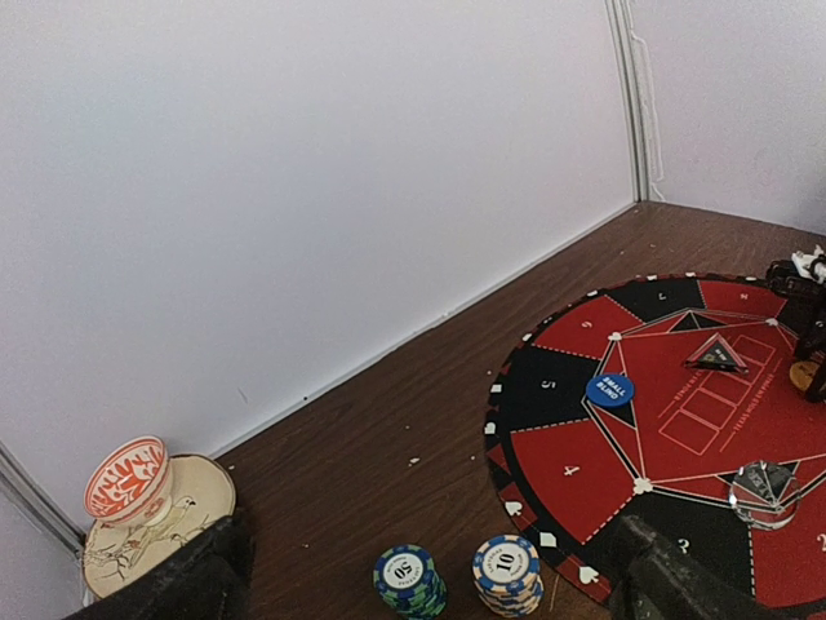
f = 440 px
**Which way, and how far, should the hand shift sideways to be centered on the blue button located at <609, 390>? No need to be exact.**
It's 18 cm to the right.

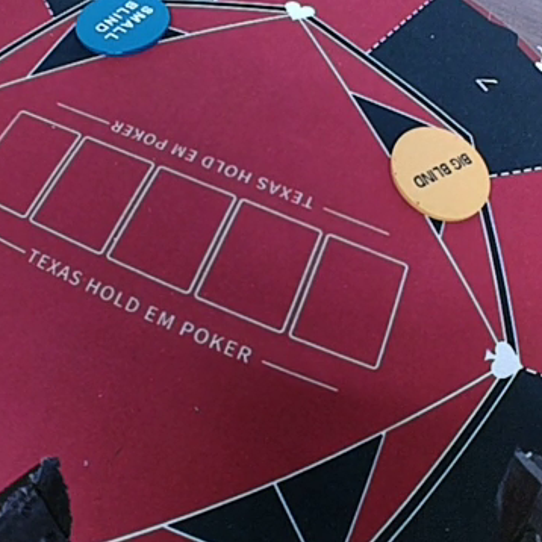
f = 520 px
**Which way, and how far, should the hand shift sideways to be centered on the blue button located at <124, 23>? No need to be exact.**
It's 8 cm to the left.

